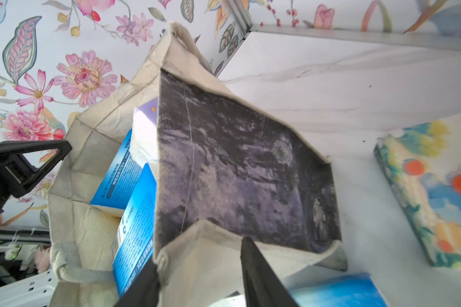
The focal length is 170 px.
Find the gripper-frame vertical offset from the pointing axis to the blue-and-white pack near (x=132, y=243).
Down: 2.9 in.
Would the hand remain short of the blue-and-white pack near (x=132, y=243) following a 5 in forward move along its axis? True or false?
False.
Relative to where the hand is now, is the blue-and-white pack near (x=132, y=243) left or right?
Left.
